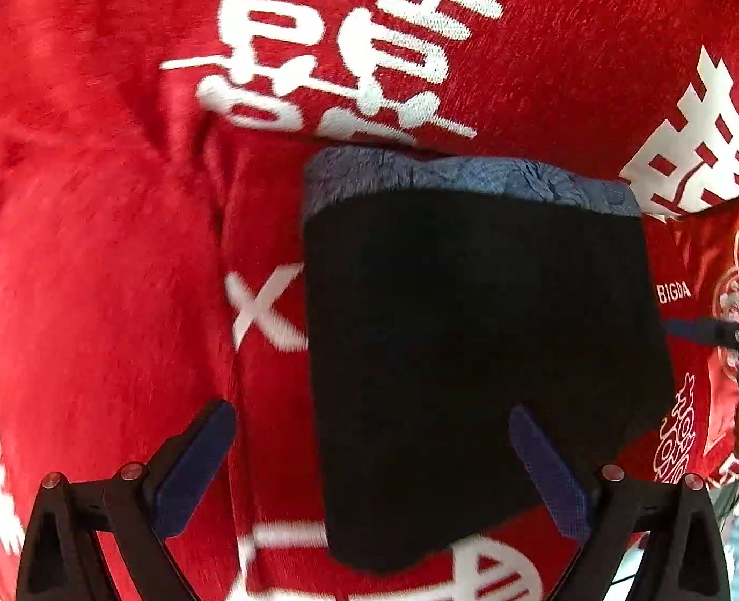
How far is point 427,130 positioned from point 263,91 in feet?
0.342

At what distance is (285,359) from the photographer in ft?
0.623

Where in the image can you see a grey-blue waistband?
(475, 176)

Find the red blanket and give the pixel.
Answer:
(74,260)

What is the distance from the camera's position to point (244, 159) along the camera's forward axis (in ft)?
0.645

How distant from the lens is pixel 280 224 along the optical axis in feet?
0.664

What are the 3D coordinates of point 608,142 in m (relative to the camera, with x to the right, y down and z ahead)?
(0.207, -0.139, 0.208)

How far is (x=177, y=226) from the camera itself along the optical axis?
0.588 ft

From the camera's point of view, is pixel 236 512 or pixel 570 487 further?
pixel 236 512

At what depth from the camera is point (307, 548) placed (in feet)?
0.518

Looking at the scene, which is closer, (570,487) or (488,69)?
(570,487)

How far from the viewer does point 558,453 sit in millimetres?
72

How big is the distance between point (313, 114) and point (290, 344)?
0.136 meters

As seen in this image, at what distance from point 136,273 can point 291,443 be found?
0.457 ft

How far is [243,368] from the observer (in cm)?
18.5

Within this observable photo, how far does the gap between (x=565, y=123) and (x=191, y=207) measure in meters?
0.270

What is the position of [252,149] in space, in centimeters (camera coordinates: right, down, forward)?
(-7.8, -10.1, 19.5)

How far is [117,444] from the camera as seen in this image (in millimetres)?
136

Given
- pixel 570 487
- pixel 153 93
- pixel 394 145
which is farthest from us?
pixel 394 145
